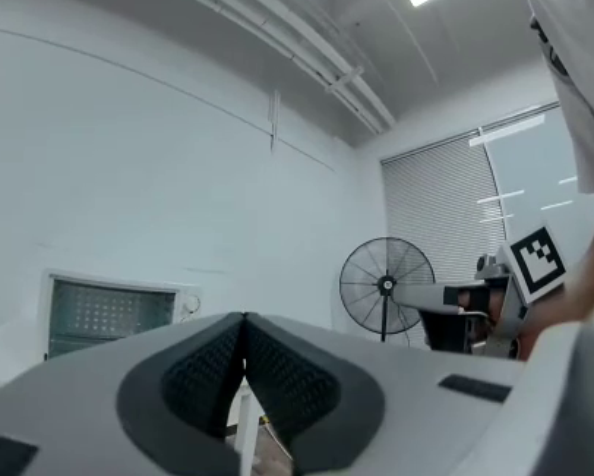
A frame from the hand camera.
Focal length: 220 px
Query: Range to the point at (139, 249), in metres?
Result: About 0.881 m.
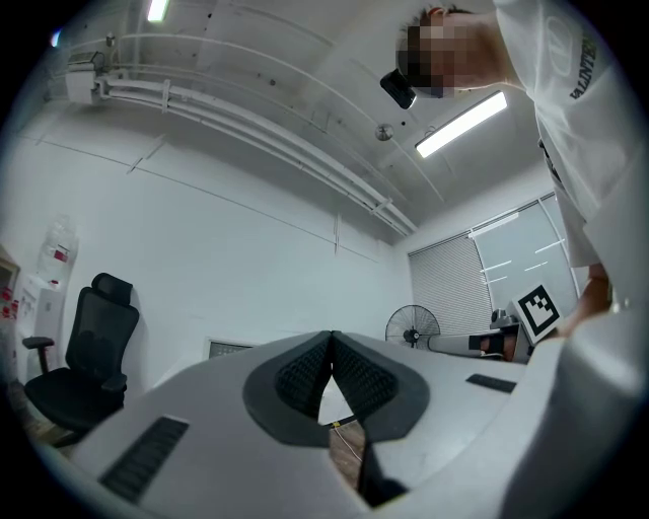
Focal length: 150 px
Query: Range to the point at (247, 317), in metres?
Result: About 1.120 m.
